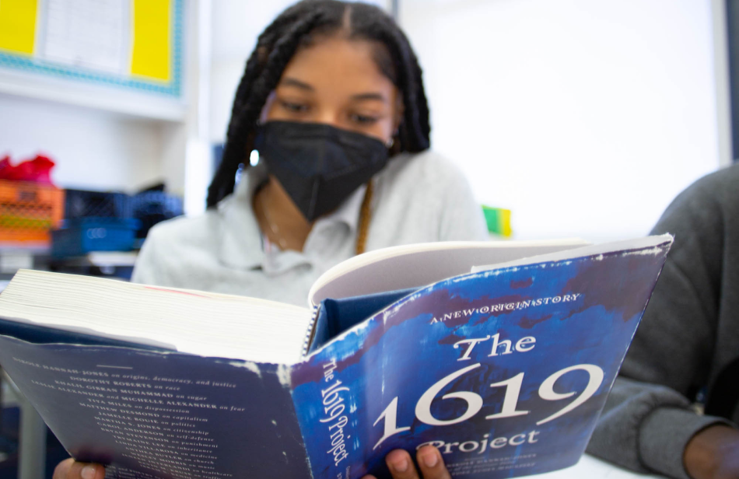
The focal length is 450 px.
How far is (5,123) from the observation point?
2127 mm

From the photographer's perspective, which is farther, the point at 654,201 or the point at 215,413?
the point at 654,201

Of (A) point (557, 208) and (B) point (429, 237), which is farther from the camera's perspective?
(A) point (557, 208)

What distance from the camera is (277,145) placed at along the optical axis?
2.75 ft

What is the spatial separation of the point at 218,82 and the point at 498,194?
1771 millimetres

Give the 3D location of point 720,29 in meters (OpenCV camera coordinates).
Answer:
(0.97, -0.58, 1.23)

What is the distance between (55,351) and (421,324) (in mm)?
224

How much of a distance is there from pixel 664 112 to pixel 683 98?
6cm

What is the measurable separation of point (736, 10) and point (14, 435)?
285cm

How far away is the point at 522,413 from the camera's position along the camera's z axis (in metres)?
0.36

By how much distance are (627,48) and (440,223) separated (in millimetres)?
1027

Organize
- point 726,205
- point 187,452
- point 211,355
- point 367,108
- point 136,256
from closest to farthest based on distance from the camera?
point 211,355 < point 187,452 < point 726,205 < point 367,108 < point 136,256

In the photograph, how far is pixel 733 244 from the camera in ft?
1.98

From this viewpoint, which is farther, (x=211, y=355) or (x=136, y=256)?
(x=136, y=256)

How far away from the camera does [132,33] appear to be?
93.2 inches

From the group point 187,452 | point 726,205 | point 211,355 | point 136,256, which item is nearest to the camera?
point 211,355

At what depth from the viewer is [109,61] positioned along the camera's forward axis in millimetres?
2297

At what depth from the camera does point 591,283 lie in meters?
0.31

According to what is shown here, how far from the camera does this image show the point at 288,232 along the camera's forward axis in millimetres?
907

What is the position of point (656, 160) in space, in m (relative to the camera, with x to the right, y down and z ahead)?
(0.88, -0.24, 1.36)

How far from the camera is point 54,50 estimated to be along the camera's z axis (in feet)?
6.99

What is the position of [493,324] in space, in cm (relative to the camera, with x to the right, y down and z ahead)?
(9, 6, 31)

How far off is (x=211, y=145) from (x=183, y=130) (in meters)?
0.17
